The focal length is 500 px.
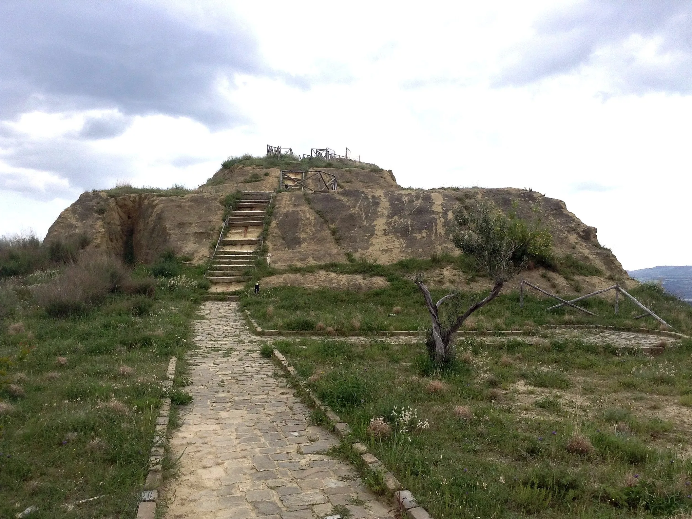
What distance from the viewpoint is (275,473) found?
16.0 feet

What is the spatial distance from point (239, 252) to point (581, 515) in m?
16.7

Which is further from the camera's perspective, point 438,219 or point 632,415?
point 438,219

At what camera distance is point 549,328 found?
1347 cm

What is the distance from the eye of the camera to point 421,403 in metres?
6.78

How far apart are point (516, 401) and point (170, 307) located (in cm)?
927

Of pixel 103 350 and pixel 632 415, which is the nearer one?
pixel 632 415

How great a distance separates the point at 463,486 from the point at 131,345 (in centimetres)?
729

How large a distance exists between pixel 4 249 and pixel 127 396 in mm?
17197

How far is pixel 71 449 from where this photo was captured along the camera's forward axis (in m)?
4.96

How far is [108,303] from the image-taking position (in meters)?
12.6

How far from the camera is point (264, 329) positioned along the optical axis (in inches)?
460

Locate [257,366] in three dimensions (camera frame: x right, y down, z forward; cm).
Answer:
(-159, 192, 897)

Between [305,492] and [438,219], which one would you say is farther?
[438,219]

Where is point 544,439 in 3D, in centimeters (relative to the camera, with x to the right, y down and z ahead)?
(224, 202, 561)

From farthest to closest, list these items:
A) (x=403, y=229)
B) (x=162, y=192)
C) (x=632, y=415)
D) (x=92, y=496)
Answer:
(x=162, y=192) > (x=403, y=229) > (x=632, y=415) > (x=92, y=496)

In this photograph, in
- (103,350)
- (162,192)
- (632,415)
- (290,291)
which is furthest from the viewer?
(162,192)

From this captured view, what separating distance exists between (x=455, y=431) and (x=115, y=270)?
37.9ft

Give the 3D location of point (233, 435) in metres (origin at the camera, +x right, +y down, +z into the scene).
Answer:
(-1.32, 2.06, 5.86)

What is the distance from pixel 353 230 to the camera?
2020 centimetres

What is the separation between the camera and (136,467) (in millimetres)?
4689

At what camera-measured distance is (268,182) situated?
26565 mm

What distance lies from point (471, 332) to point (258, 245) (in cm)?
1013
